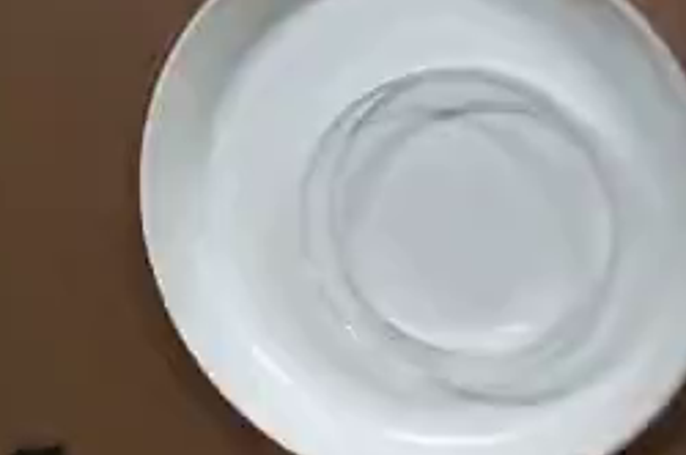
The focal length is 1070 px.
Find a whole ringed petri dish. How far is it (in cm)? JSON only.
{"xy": [434, 204], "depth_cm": 33.8}
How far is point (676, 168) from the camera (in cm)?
31.1
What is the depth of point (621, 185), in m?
0.321
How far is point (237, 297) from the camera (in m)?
0.358
